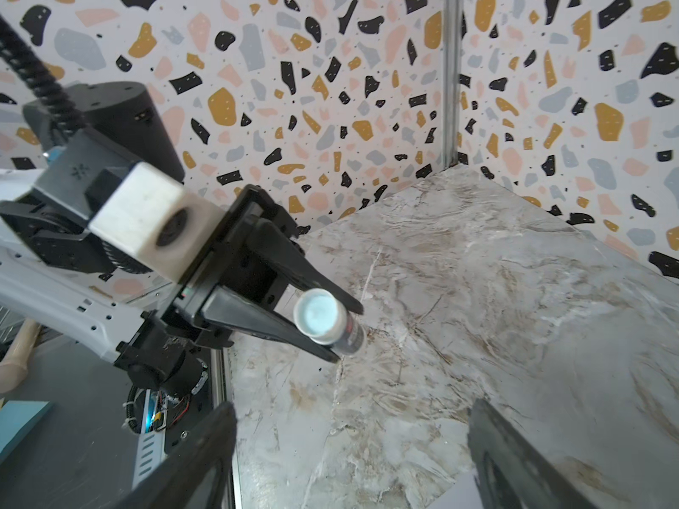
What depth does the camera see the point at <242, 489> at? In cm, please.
approx. 38.5 cm
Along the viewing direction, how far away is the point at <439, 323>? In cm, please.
approx. 47.6 cm
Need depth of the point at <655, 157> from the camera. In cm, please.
approx. 41.1 cm
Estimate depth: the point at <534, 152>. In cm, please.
approx. 59.3 cm
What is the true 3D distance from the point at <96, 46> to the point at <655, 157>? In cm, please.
approx. 90.5 cm
